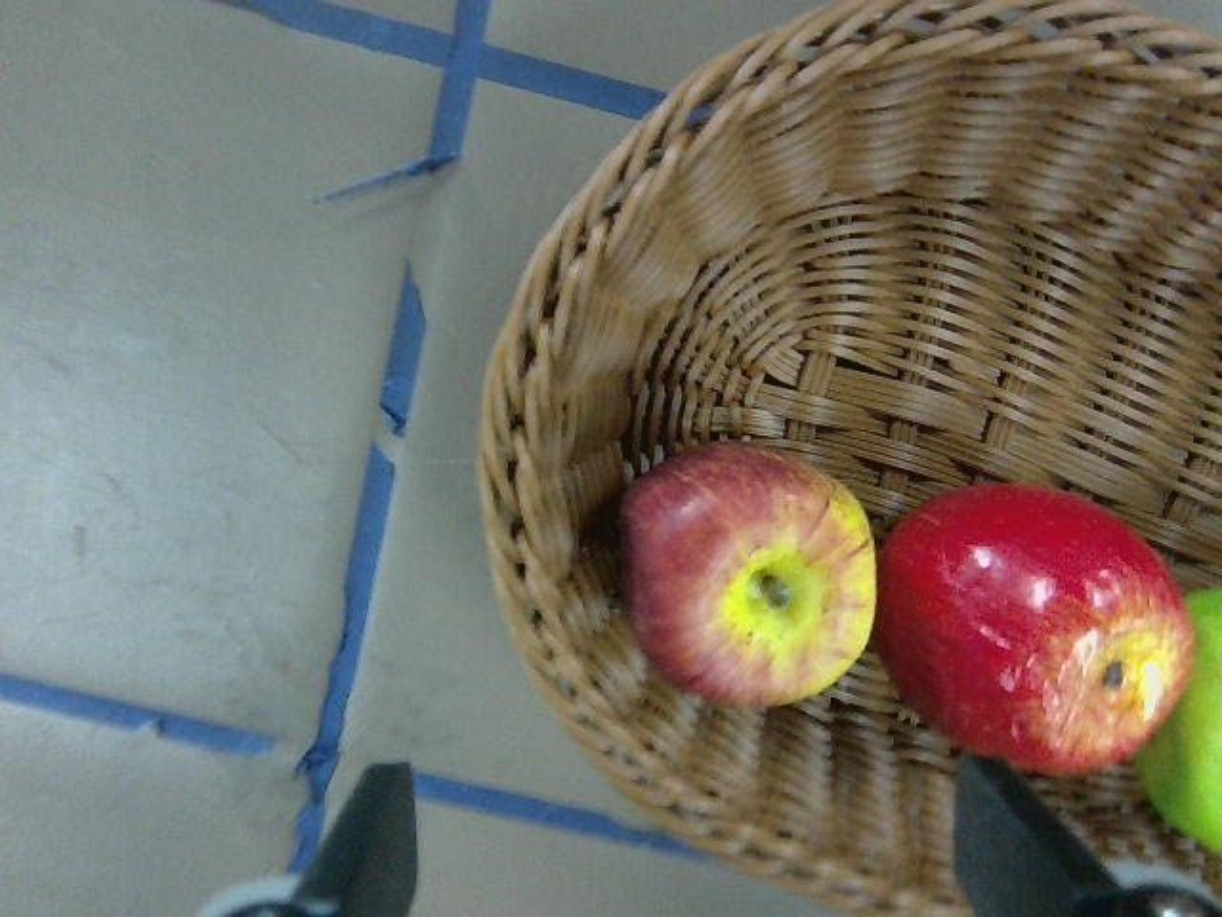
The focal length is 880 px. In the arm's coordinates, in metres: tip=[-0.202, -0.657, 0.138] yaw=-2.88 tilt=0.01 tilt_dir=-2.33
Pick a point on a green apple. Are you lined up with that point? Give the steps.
Green apple: at (1180, 759)
Where the gripper would land: (663, 669)
Gap right in the image ~ 0.146 m
Gap up in the image ~ -0.035 m
Image right, in the arm's axes = (cos(yaw), sin(yaw)) = (cos(-2.88), sin(-2.88)) = (-0.966, -0.259)
Image up, in the arm's axes = (-sin(yaw), cos(yaw)) = (0.259, -0.966)
Move = gap right * image right + gap up * image up = 0.146 * (-0.966, -0.259) + (-0.035) * (0.259, -0.966) = (-0.150, -0.004) m
New position = tip + move = (-0.202, -0.657) + (-0.150, -0.004) = (-0.352, -0.661) m
Length of the move = sqrt((-0.150)**2 + (-0.004)**2) = 0.150 m
Lined up (within 0.02 m)? 0.150 >= 0.02, so no
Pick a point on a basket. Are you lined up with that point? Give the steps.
Basket: at (905, 247)
Where the gripper would land: (663, 669)
Gap right in the image ~ 0.079 m
Gap up in the image ~ 0.111 m
Image right, in the arm's axes = (cos(yaw), sin(yaw)) = (cos(-2.88), sin(-2.88)) = (-0.966, -0.259)
Image up, in the arm's axes = (-sin(yaw), cos(yaw)) = (0.259, -0.966)
Move = gap right * image right + gap up * image up = 0.079 * (-0.966, -0.259) + 0.111 * (0.259, -0.966) = (-0.048, -0.128) m
New position = tip + move = (-0.202, -0.657) + (-0.048, -0.128) = (-0.250, -0.785) m
Length of the move = sqrt((-0.048)**2 + (-0.128)**2) = 0.137 m
Lined up (within 0.02 m)? 0.137 >= 0.02, so no
